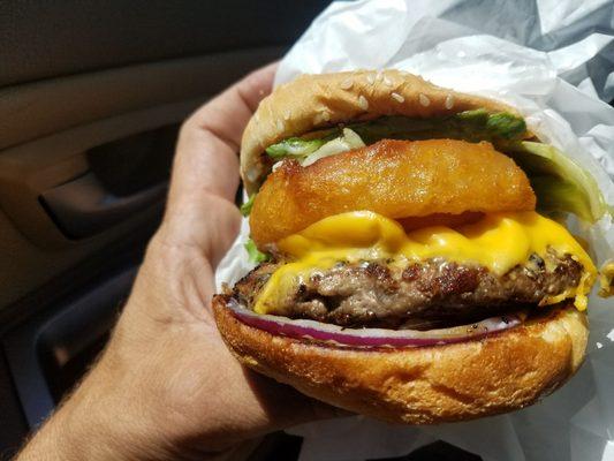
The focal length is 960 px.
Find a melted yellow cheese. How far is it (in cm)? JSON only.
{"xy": [421, 246], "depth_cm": 28.9}
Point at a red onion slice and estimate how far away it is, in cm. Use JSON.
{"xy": [372, 334], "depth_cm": 28.5}
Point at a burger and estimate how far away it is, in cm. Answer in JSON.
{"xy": [407, 250], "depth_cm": 28.9}
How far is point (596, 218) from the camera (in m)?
0.318
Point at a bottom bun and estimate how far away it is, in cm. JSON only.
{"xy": [421, 369], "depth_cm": 27.6}
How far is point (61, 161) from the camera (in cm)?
43.0
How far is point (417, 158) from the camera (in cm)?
29.2
